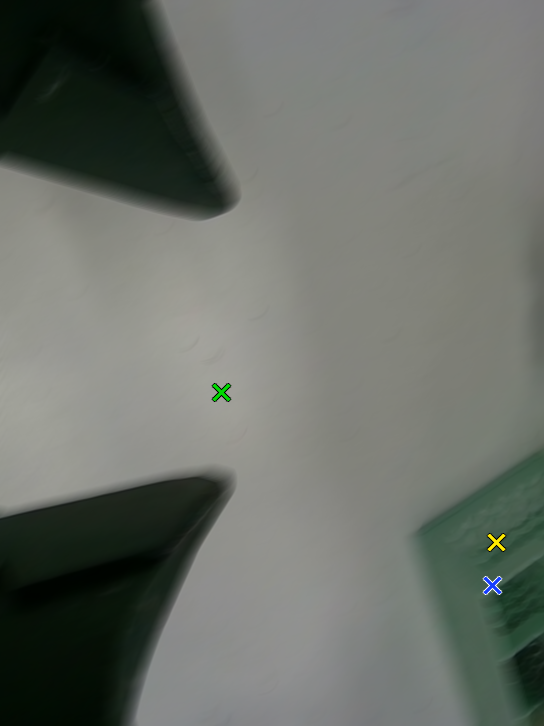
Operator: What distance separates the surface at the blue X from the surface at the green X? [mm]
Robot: 262 mm
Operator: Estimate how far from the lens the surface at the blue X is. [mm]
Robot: 373 mm
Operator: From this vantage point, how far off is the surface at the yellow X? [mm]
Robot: 407 mm
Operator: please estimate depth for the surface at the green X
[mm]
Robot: 351 mm
